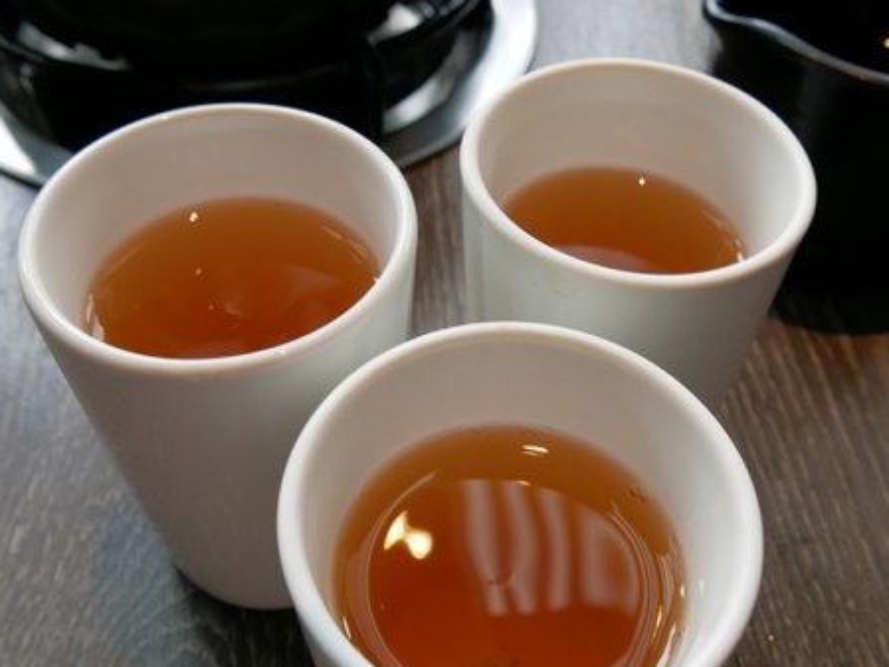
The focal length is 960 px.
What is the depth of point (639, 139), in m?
0.207
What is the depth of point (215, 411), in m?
0.189
